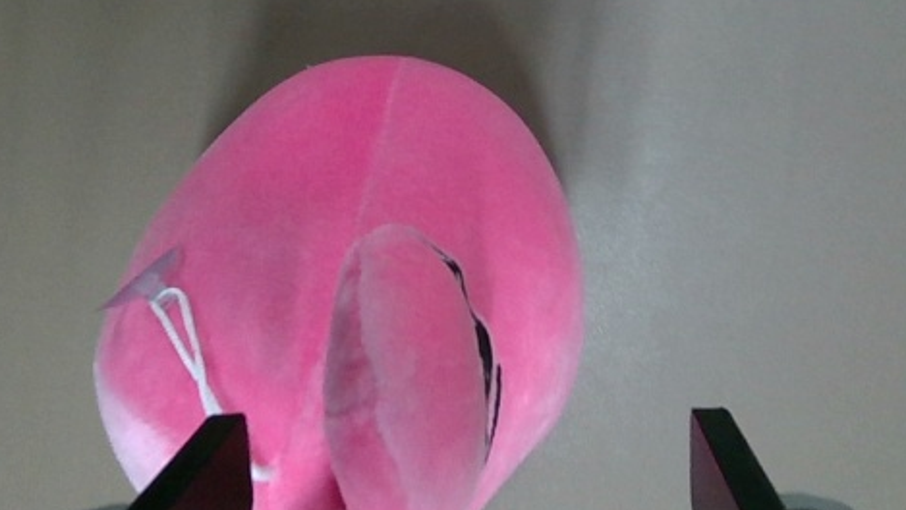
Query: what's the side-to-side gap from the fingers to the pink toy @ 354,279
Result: 22 millimetres to the left
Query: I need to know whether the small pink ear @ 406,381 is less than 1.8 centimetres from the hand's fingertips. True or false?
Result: false
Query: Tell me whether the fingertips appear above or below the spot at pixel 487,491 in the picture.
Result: above
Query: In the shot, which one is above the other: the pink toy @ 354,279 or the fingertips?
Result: the pink toy @ 354,279
